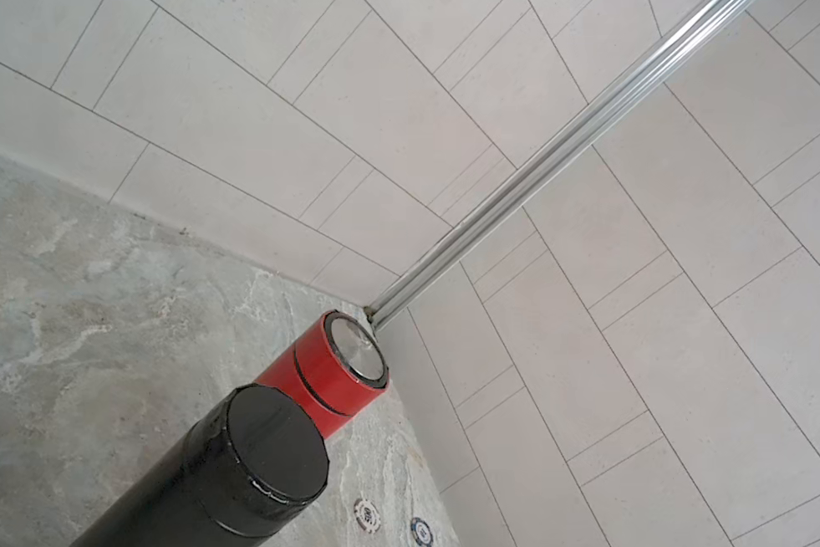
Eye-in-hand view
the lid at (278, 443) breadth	6 centimeters.
